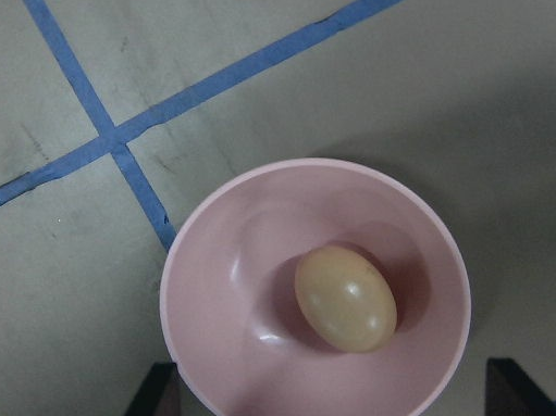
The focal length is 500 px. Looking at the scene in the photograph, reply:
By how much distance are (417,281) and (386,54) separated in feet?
0.37

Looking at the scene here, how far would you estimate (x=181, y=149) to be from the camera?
26.9cm

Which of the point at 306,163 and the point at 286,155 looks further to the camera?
the point at 286,155

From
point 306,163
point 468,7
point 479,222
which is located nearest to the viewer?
point 306,163

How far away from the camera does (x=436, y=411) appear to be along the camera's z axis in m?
0.29

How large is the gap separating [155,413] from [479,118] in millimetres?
206

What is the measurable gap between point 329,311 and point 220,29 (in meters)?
0.15

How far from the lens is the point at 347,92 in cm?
25.4

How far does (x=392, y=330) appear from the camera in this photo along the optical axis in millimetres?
248

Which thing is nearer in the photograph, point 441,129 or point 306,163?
point 306,163

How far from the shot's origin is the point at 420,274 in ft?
0.79

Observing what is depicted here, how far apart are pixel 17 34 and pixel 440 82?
0.721ft

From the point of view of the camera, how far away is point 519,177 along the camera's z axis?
255 mm

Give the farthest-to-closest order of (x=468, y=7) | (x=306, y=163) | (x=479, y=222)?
(x=479, y=222)
(x=468, y=7)
(x=306, y=163)

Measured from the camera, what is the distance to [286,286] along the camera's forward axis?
0.27 m

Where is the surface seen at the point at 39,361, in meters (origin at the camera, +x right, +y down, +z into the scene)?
(-0.140, 0.090, 0.304)

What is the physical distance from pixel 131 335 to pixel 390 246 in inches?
6.16

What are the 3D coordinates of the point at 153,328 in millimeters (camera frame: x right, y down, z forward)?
(-71, 69, 293)

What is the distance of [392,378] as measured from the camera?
0.24 metres

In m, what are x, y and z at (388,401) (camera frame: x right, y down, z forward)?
(0.052, 0.091, 0.238)

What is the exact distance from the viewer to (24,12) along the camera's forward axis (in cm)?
26.0

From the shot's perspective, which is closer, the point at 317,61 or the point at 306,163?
the point at 306,163

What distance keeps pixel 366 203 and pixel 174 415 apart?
0.455 ft
